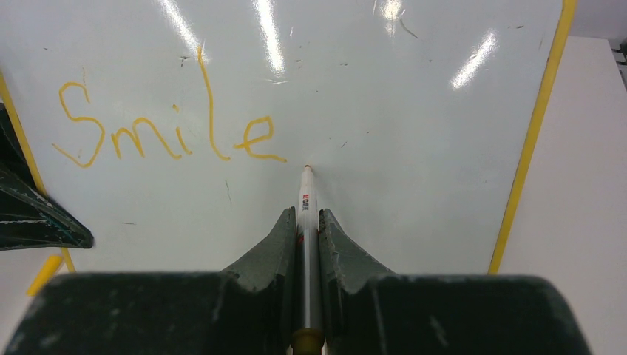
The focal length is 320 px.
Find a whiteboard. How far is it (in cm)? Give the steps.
Position in the image: (183, 97)
Edge pixels: (25, 136), (525, 136)
Size in the image = 525 - 25 = 500 px
True size ≈ 34.5 cm
Distance = focal length × true size / size in the image = 320 × 34.5 / 500 = 22.1 cm
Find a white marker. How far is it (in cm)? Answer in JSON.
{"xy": [307, 328], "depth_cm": 8.5}
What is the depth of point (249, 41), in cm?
19.1
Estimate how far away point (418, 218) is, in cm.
21.8
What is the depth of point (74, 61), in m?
0.210
